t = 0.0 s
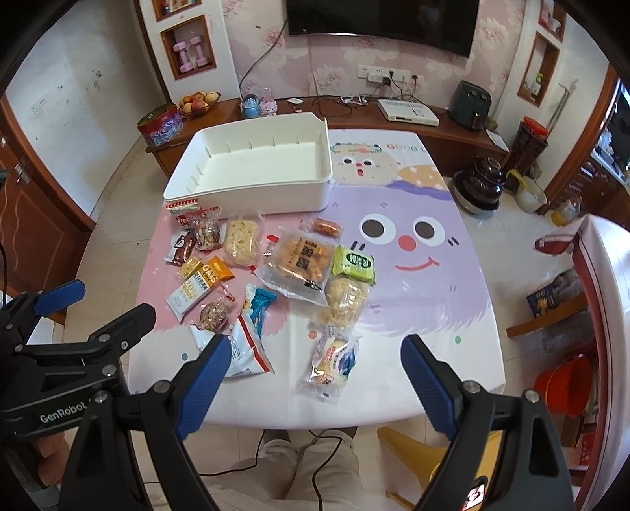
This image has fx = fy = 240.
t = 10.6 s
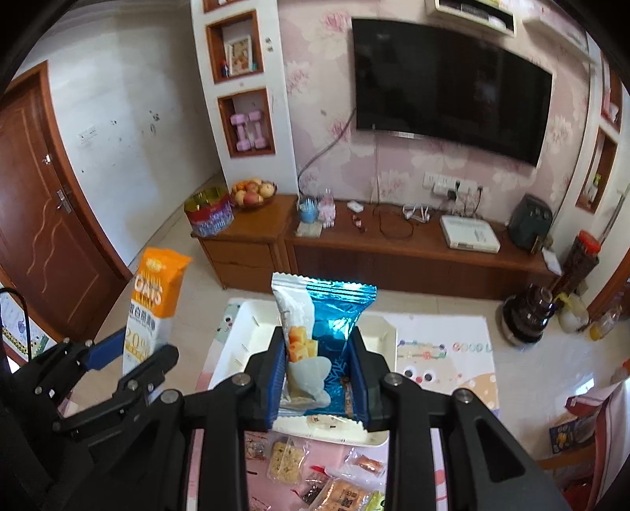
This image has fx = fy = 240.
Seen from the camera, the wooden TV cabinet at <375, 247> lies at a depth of 1127 mm.
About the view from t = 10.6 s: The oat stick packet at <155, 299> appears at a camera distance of 128 mm.
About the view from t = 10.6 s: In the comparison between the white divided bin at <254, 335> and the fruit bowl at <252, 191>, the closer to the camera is the white divided bin.
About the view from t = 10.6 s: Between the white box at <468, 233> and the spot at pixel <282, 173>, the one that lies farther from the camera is the spot at pixel <282, 173>.
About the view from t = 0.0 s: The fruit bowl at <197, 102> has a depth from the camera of 934 mm.
